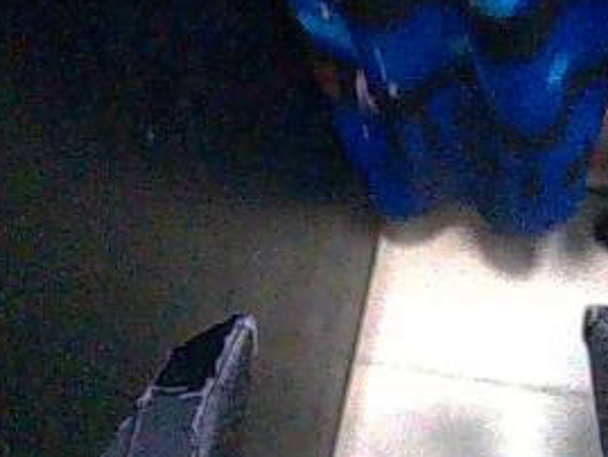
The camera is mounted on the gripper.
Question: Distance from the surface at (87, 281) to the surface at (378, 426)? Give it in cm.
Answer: Roughly 43.8 centimeters.

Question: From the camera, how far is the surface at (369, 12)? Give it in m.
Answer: Close to 0.448 meters.

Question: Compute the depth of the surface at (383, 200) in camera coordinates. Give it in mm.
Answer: Roughly 650 millimeters from the viewpoint.

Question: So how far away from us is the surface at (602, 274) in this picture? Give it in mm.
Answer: Its depth is about 707 millimeters.

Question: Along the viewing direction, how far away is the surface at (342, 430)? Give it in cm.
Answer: 71.7 centimeters from the camera.

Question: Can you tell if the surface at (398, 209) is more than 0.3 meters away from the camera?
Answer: yes

